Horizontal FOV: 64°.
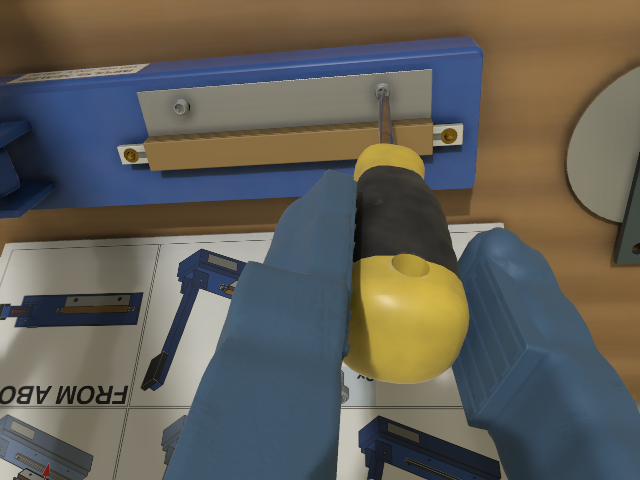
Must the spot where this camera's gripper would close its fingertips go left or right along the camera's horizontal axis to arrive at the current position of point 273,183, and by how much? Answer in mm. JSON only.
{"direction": "left", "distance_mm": 37}

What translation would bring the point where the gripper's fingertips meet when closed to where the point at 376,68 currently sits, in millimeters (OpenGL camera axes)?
(26, 94, -142)

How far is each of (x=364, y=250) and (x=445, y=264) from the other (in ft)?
0.064

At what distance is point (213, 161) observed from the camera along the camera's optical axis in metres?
0.317

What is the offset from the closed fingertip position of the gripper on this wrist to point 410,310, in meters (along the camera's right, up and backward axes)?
(0.013, -0.019, 0.041)

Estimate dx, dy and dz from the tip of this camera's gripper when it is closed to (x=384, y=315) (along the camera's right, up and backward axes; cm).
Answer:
(0.7, -2.1, 4.0)

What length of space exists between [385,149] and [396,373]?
0.305 ft

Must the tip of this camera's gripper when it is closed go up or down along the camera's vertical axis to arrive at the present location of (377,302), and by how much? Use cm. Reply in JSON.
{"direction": "down", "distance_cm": 1.8}

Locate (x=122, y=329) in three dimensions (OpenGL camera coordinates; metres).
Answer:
(-0.152, -0.069, -0.393)

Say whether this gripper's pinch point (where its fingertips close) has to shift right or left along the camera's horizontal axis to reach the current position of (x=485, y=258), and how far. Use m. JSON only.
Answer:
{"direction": "right", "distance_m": 0.036}

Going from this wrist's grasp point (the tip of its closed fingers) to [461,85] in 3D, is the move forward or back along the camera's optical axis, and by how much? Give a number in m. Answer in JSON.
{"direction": "forward", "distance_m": 0.143}

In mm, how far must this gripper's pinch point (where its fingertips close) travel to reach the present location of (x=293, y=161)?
170

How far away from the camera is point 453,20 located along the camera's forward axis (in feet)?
1.078

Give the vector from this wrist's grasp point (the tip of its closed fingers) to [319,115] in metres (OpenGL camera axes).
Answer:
(-0.007, 0.071, -0.157)

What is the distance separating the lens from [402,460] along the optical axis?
12.80 inches

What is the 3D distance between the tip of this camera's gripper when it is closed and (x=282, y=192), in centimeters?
19.3

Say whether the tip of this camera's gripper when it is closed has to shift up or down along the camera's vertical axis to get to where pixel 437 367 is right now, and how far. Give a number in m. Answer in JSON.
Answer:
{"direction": "down", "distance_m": 0.034}

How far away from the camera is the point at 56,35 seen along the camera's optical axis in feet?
1.163

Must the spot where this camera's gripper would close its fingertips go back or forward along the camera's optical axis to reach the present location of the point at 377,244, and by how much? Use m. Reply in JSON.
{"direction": "back", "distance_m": 0.026}
